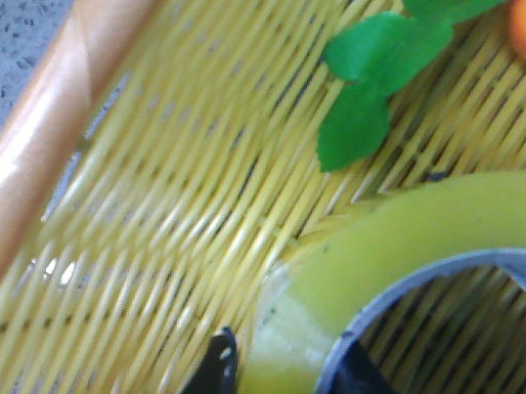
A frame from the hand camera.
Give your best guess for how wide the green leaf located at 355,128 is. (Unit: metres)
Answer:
roughly 0.017 meters
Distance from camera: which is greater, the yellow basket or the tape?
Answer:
It would be the yellow basket.
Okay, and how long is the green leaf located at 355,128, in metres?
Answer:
Around 0.025 meters, longest side.
